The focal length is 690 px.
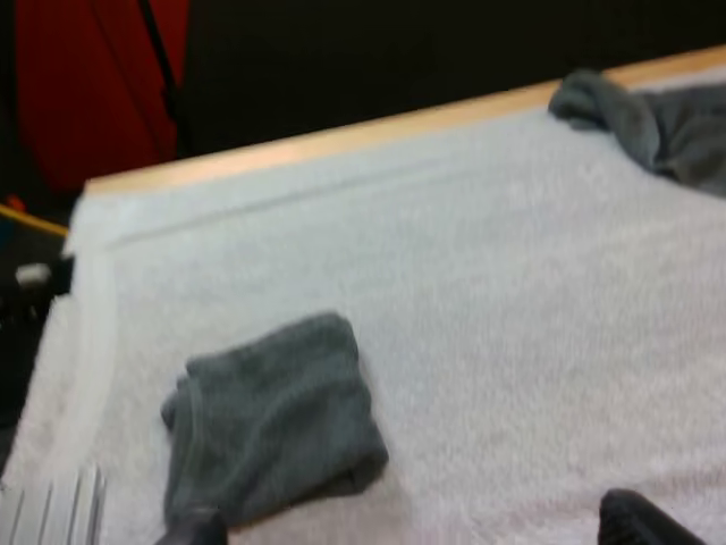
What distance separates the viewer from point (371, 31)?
1.161 metres

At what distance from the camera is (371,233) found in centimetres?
61.6

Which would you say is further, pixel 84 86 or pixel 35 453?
pixel 84 86

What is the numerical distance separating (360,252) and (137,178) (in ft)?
0.976

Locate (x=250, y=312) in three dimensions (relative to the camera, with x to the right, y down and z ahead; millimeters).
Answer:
(-103, 23, 563)

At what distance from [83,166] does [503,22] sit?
982mm

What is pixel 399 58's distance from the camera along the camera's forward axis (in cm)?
119.4

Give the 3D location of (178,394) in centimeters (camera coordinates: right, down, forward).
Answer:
(-13.9, 7.7, 48.5)

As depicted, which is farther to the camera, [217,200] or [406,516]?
[217,200]

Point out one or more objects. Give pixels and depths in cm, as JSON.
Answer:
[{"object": "folded towel", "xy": [273, 421], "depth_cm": 45.4}]

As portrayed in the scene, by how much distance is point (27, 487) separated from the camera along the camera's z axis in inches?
18.08

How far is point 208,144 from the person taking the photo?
1282mm

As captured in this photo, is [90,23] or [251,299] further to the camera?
[90,23]

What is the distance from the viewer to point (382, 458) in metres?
0.437

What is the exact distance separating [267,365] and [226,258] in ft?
0.526

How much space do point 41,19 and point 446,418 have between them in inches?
50.51

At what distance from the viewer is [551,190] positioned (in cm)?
61.3

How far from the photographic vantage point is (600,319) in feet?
1.622
